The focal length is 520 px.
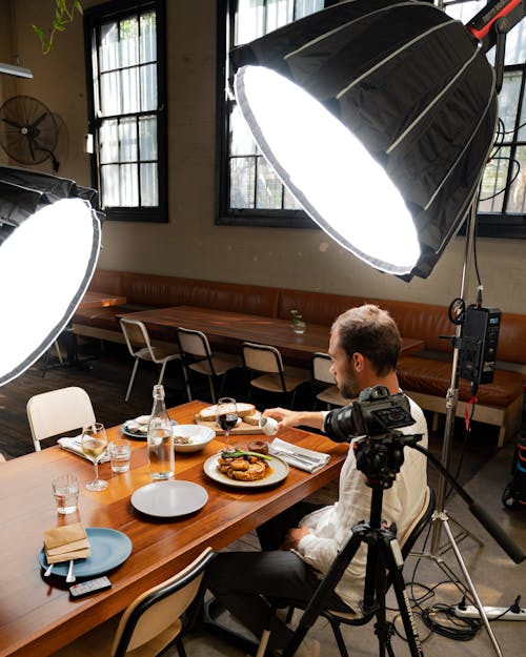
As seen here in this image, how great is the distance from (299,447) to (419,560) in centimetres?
110

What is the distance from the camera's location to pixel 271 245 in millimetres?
5750

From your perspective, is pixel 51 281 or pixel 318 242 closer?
pixel 51 281

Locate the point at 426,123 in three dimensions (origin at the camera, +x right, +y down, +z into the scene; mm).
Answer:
(194, -244, 623)

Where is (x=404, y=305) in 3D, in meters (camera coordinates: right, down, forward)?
(1.32, -0.22, 4.89)

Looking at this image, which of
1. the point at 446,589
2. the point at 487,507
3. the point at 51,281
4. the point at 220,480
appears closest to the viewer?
the point at 51,281

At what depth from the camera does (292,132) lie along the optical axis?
3.36ft

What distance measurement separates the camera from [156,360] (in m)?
4.70

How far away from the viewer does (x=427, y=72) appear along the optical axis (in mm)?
631

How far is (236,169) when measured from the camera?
233 inches

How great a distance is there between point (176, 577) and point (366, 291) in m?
4.29

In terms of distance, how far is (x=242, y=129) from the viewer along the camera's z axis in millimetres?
5773

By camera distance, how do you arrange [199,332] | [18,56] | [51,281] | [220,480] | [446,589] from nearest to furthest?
1. [51,281]
2. [220,480]
3. [446,589]
4. [199,332]
5. [18,56]

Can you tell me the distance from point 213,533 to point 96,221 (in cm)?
94

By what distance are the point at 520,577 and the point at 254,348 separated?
2.16m

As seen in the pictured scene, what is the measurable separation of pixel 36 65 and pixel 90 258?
8584 mm

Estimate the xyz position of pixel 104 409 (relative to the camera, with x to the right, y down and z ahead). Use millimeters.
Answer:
(-1410, 721, 4664)

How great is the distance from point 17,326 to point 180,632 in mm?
1157

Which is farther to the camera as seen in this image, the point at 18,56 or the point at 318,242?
the point at 18,56

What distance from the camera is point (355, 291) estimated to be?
17.3ft

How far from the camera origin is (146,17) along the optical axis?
6383mm

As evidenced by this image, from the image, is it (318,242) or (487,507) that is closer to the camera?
(487,507)

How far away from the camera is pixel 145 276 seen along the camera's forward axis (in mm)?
6879
